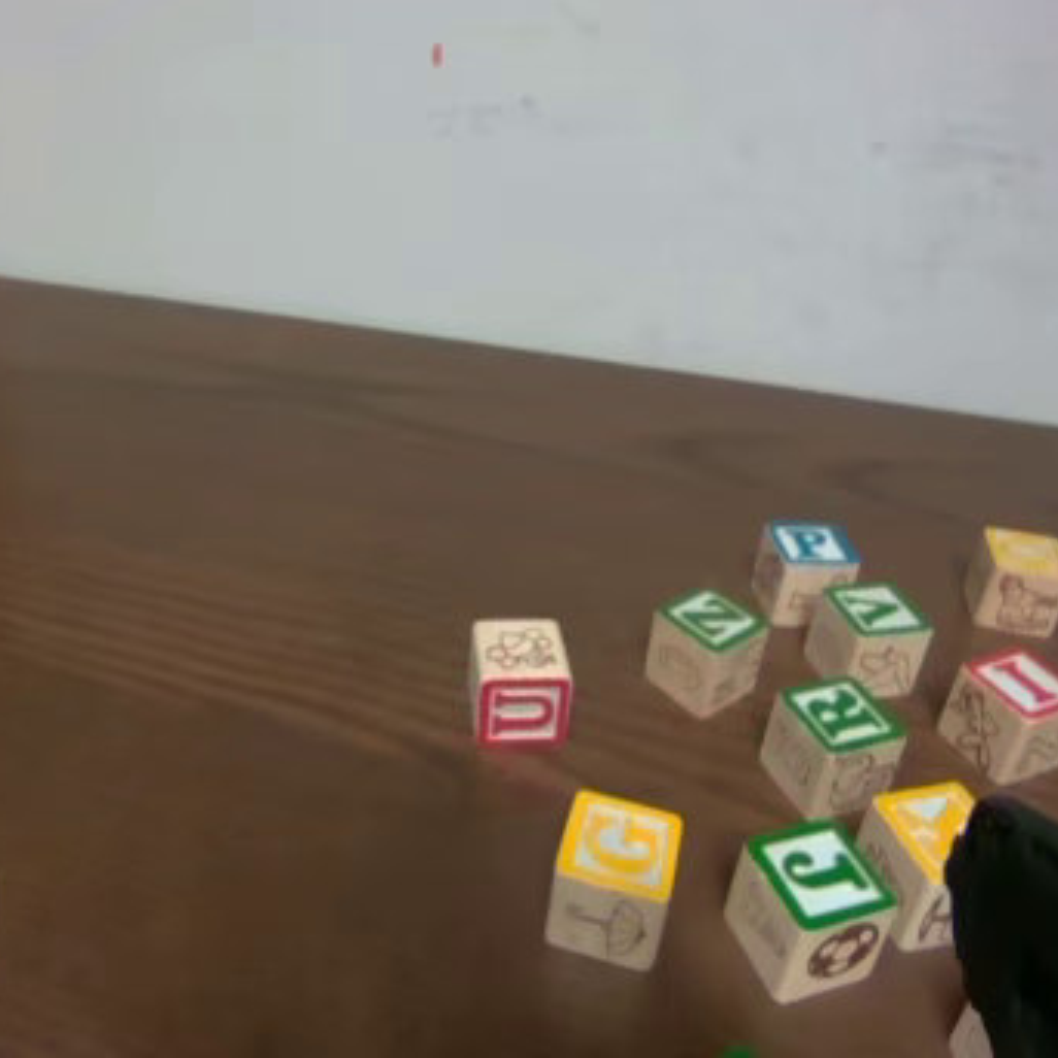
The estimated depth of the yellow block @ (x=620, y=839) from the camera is 0.27 m.
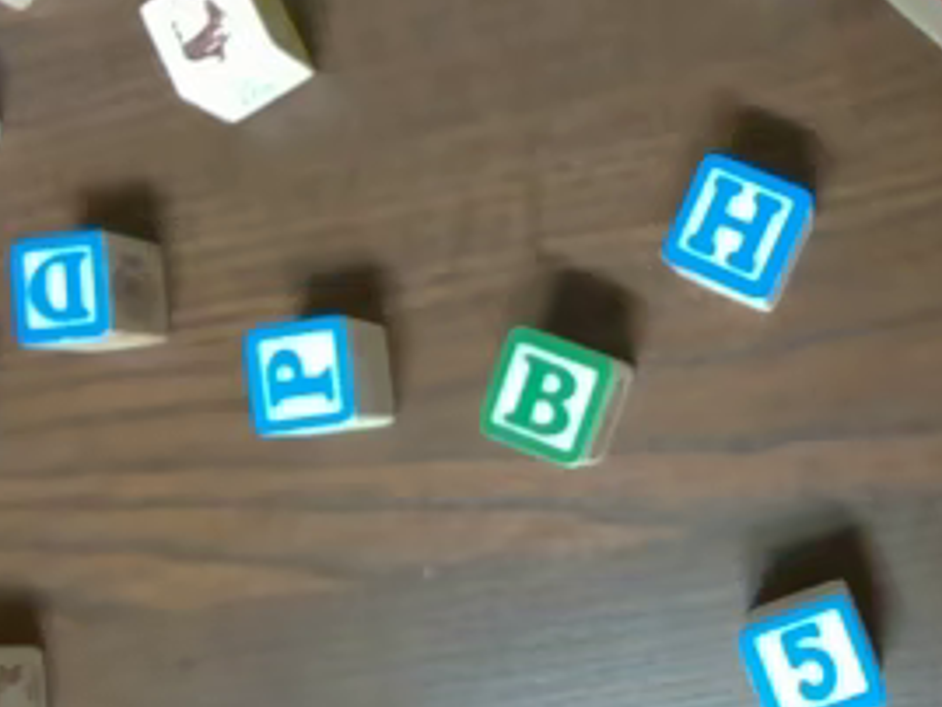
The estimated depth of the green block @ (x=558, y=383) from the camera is 0.30 m.
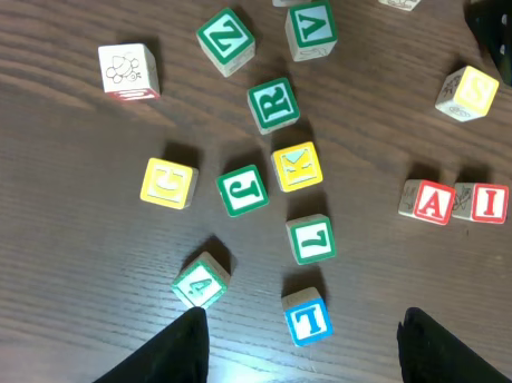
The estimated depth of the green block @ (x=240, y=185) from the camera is 0.25 m.
